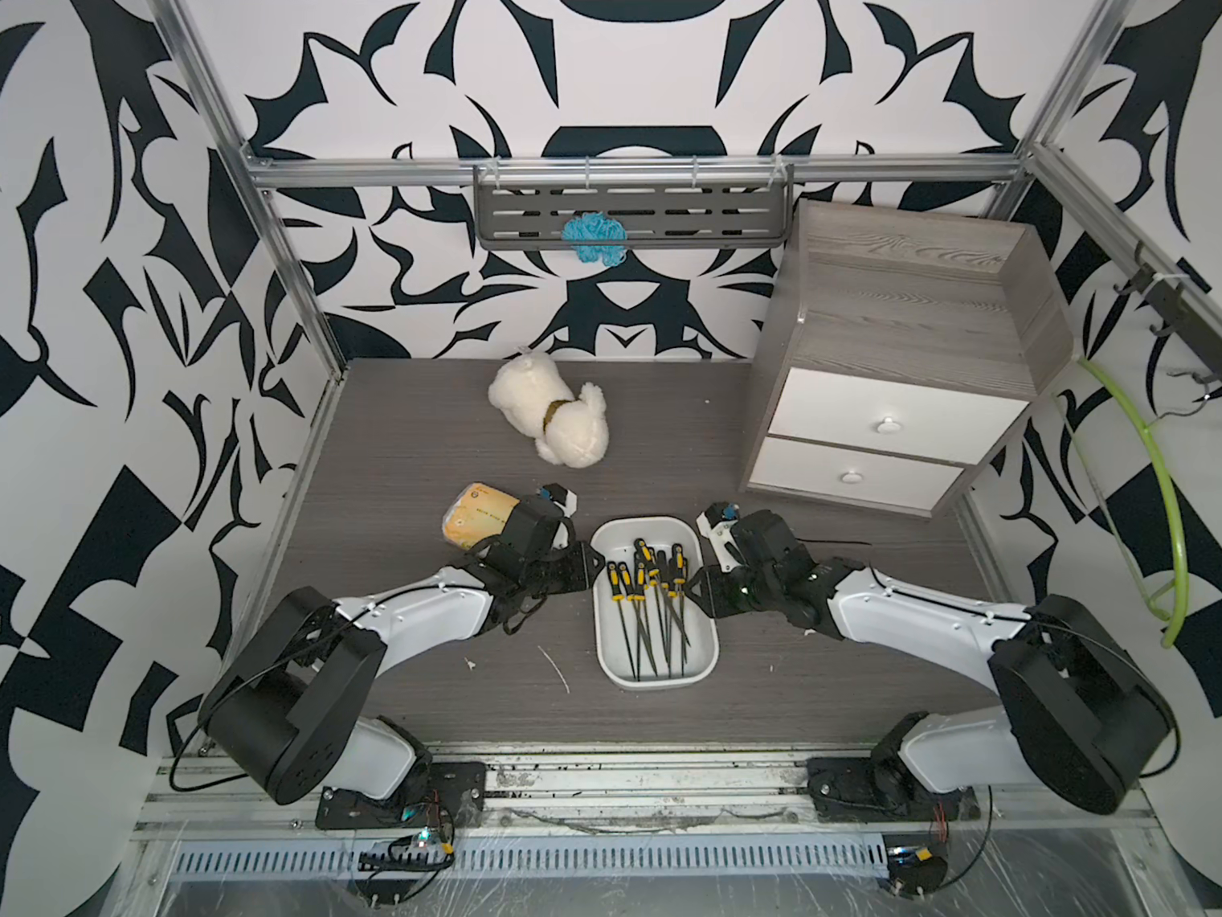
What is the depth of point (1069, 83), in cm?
84.0
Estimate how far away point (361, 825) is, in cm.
72.4
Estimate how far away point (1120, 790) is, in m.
0.424
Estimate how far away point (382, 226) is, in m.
1.032
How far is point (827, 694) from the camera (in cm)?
83.5
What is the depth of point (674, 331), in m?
1.209
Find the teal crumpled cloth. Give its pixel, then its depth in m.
(598, 236), 0.928 m
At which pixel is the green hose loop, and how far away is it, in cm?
(1126, 395), 73.4 cm
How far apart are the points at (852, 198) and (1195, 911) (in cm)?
101.9
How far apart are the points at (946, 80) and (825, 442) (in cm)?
54.2
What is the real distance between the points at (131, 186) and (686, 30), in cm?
72.0
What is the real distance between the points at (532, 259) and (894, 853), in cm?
101.0
